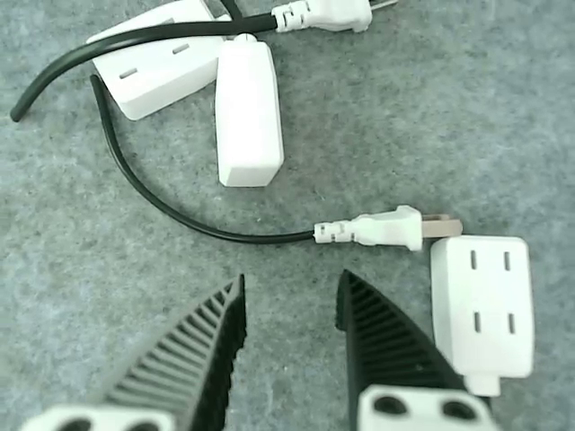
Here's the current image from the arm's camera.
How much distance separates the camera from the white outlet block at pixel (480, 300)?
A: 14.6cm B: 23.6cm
A
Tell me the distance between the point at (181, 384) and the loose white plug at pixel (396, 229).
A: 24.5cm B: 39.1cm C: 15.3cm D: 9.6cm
D
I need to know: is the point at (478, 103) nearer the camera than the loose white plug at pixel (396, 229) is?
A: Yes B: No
B
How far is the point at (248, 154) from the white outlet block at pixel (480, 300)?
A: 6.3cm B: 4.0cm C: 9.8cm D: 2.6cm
C
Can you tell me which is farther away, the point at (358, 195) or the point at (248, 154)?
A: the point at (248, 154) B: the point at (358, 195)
B
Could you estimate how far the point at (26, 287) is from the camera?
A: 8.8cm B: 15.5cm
B
